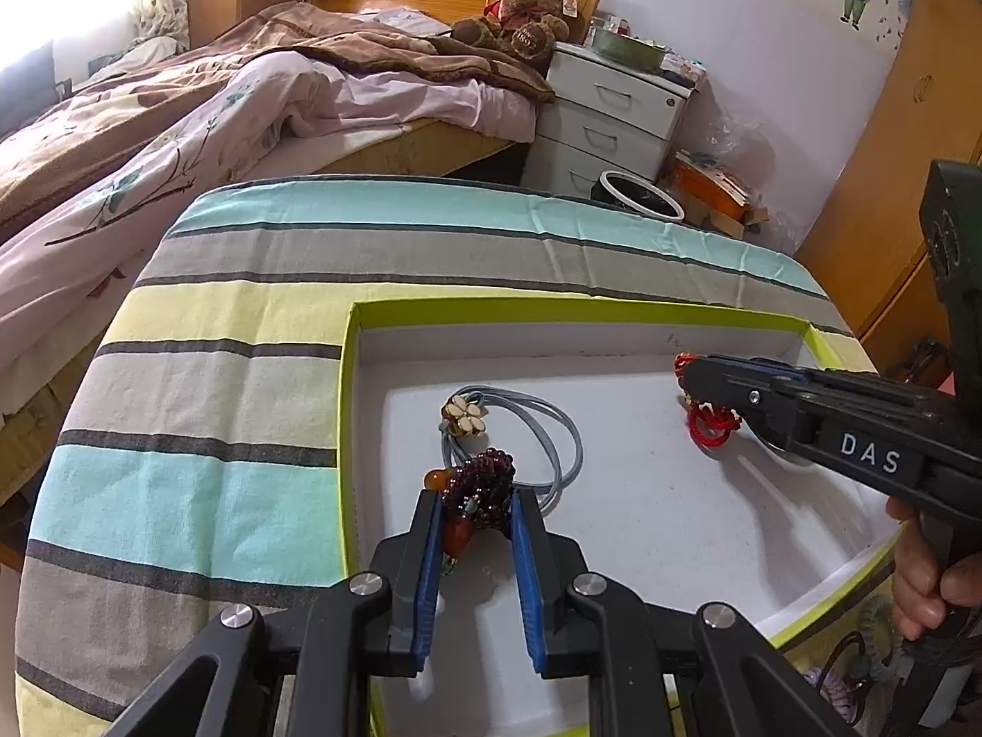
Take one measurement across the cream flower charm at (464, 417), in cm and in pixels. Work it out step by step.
Actual size: about 1.6 cm
Edge pixels: (454, 395), (472, 435)
Size in the image = sqrt((472 - 454)^2 + (435 - 395)^2) = 44 px
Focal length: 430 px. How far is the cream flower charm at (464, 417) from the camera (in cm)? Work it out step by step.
Depth = focal length * actual size / size in the image = 430 * 1.6 / 44 = 15.6 cm
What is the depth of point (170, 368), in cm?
15.1
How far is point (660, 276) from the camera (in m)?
0.264
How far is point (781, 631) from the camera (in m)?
0.110
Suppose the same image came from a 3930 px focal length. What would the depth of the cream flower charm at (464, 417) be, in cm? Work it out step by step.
Depth = focal length * actual size / size in the image = 3930 * 1.6 / 44 = 142.9 cm
